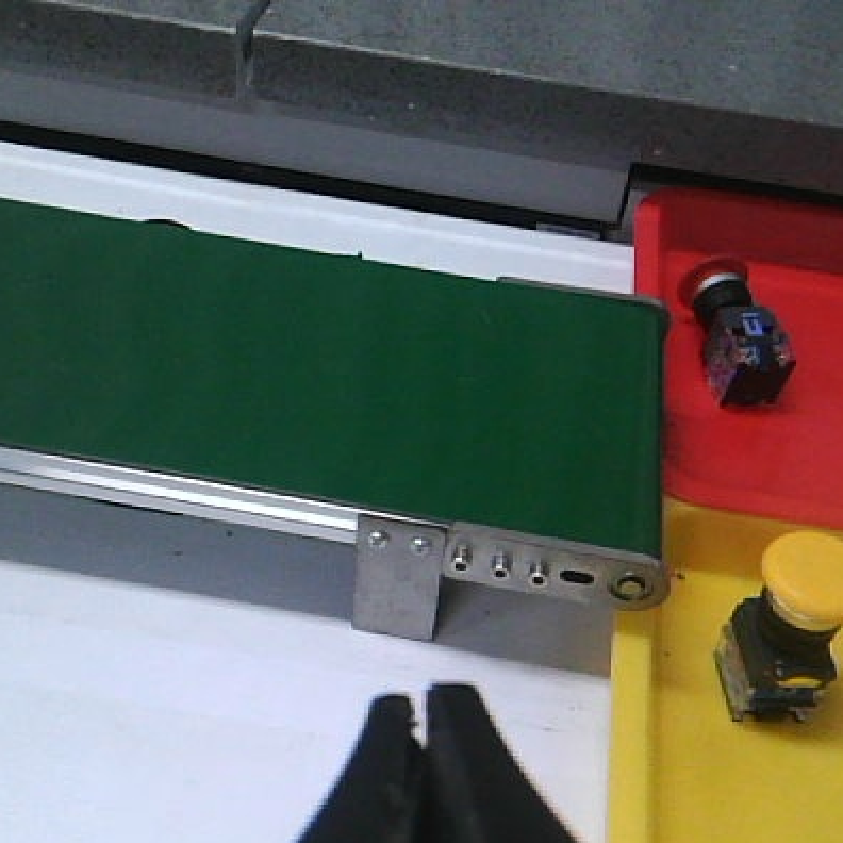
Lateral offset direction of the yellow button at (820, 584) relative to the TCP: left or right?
Looks like right.
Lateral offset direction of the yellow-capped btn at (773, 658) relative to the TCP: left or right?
Looks like right.
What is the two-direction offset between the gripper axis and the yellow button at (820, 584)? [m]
To line the gripper up with the yellow button at (820, 584) in its own frame, it should move 0.132 m to the right and 0.085 m down.
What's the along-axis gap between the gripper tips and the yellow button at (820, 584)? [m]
Approx. 0.225 m.
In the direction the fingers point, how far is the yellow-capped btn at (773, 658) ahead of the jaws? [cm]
23.6 cm ahead.
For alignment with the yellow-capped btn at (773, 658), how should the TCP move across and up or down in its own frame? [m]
Shift 0.124 m to the right and 0.120 m down.
